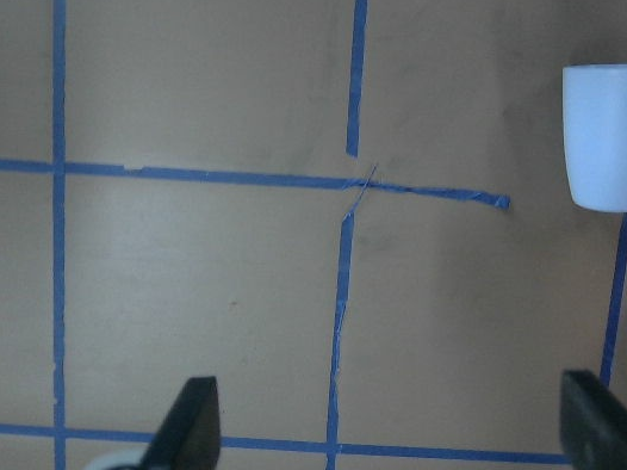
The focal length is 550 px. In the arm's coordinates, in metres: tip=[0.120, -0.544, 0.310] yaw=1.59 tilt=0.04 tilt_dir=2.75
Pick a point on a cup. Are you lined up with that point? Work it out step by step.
Cup: at (616, 105)
Going straight down, the gripper lands at: (357, 227)
Error right in the picture: about 0.184 m
Error up in the picture: about 0.093 m
Picture right, in the arm's axes = (cos(yaw), sin(yaw)) = (cos(1.59), sin(1.59)) = (-0.019, 1.000)
Picture up, in the arm's axes = (-sin(yaw), cos(yaw)) = (-1.000, -0.019)
Move = error right * picture right + error up * picture up = 0.184 * (-0.019, 1.000) + 0.093 * (-1.000, -0.019) = (-0.096, 0.182) m
Goal = tip + move = (0.120, -0.544) + (-0.096, 0.182) = (0.024, -0.362) m
Distance to move = sqrt((-0.096)^2 + 0.182^2) = 0.206 m
Lined up (within 0.02 m)? 0.206 >= 0.02, so no
